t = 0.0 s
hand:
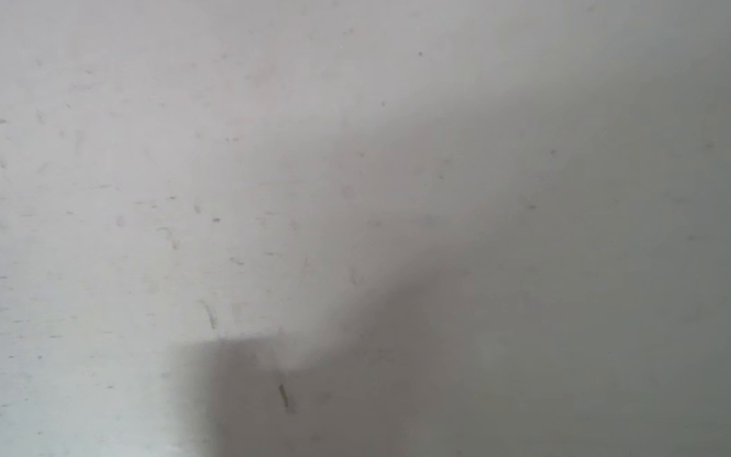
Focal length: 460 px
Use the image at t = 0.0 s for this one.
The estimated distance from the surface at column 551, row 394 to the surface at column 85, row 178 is 14.3 centimeters.
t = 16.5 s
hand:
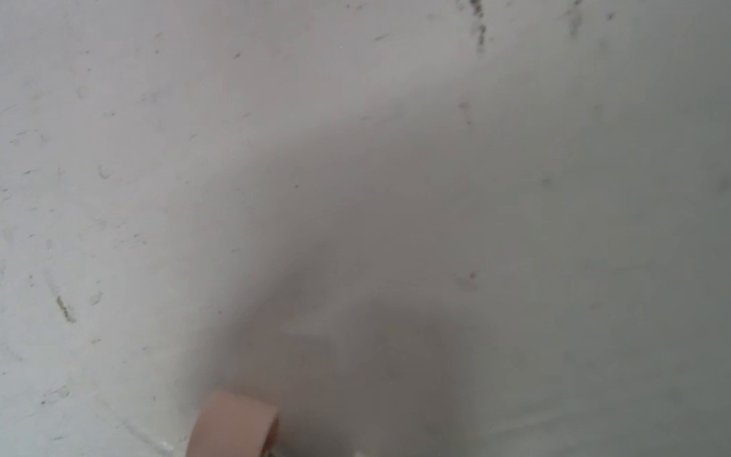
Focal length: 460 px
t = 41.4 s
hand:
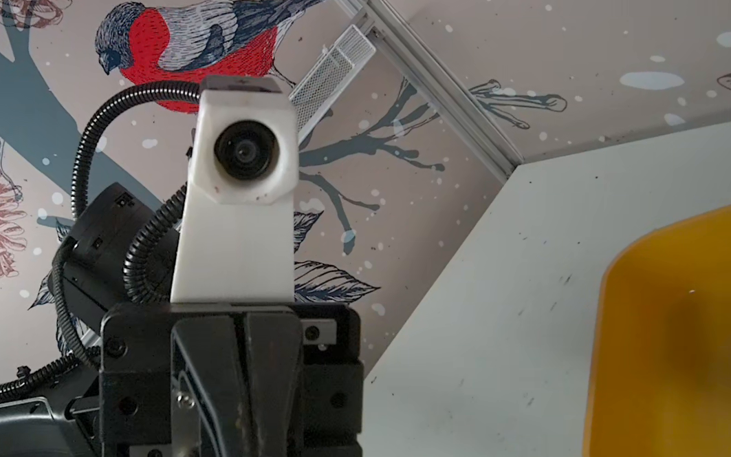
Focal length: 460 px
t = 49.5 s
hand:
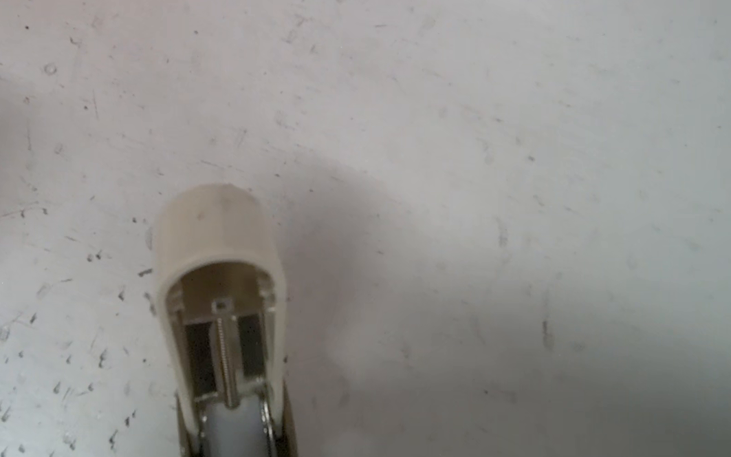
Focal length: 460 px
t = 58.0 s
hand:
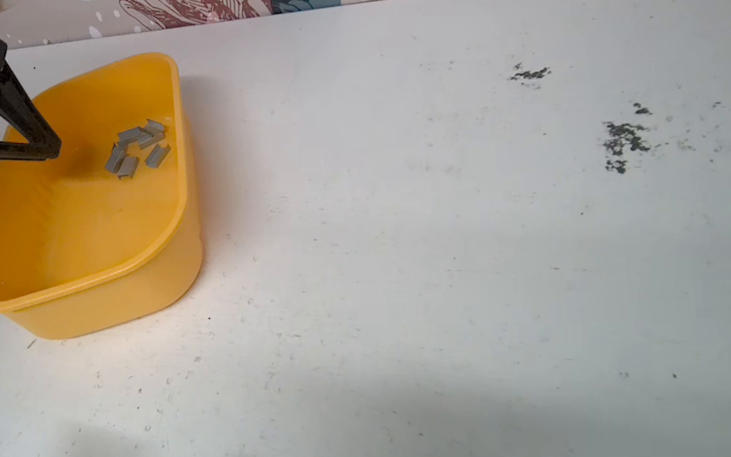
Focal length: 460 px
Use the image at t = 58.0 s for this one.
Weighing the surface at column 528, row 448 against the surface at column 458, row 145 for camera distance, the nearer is the surface at column 528, row 448.
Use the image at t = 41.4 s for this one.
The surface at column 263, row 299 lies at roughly 16.7 centimeters from the camera.
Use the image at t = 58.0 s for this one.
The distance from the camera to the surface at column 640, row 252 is 30.9 centimeters.
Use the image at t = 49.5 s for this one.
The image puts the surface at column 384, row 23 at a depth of 16.5 centimeters.
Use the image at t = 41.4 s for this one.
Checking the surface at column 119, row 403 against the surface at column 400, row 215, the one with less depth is the surface at column 119, row 403.
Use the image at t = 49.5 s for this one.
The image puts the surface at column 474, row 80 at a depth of 17.1 centimeters.
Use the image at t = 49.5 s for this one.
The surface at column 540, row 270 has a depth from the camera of 16.5 centimeters.
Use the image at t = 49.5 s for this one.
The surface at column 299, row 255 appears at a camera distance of 14.0 centimeters.
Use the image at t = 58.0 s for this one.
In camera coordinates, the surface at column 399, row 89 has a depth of 42.7 centimeters.
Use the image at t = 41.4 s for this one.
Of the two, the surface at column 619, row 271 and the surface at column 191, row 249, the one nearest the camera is the surface at column 191, row 249.
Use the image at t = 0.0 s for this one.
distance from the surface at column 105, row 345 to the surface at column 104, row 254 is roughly 2.6 centimeters
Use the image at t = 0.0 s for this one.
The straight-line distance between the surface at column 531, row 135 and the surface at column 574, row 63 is 1.9 centimeters.
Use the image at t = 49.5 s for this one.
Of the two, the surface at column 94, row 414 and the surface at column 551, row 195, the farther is the surface at column 551, row 195.
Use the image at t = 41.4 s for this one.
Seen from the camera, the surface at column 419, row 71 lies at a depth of 86.6 centimeters.
